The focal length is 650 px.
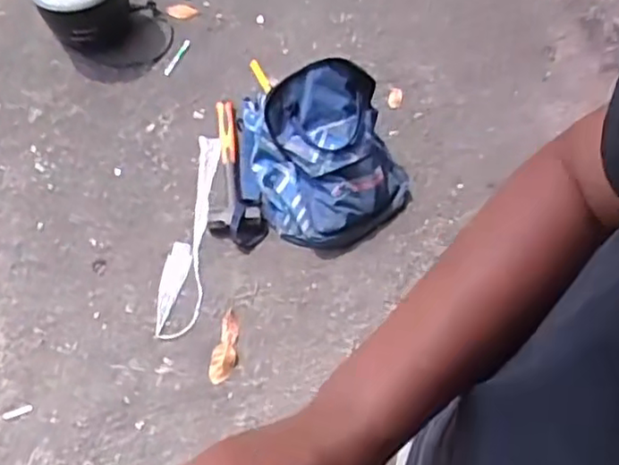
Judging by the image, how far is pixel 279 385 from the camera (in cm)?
146.0

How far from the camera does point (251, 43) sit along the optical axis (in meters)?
1.801

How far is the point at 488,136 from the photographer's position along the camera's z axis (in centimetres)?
174.2

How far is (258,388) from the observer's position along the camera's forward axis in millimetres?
1455

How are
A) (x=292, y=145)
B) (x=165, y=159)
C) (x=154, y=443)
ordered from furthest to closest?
(x=165, y=159) > (x=292, y=145) > (x=154, y=443)

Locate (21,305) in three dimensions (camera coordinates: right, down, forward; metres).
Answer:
(-0.661, 0.167, 1.499)

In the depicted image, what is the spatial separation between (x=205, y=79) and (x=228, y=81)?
0.067 metres

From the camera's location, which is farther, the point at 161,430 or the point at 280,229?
the point at 280,229

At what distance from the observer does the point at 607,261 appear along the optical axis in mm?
291

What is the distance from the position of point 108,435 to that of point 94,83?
38.20 inches

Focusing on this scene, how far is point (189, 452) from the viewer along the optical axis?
4.515 feet

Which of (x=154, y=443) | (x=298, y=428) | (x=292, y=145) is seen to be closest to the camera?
(x=298, y=428)

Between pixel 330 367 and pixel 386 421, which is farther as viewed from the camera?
pixel 330 367

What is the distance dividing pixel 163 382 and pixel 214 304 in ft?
0.683

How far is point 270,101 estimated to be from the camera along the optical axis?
4.986 feet

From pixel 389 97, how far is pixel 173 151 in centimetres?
60.1

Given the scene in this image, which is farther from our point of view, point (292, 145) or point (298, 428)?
point (292, 145)

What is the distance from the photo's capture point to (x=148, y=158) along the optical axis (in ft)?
5.518

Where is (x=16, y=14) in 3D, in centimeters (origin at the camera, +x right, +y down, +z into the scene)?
(-83.2, -61.9, 185.7)

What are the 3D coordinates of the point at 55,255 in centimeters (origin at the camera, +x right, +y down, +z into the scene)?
(-60.8, 5.4, 156.0)

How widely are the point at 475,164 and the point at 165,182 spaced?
79.6cm

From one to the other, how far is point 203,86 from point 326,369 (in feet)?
2.754

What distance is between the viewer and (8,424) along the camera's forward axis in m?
1.373
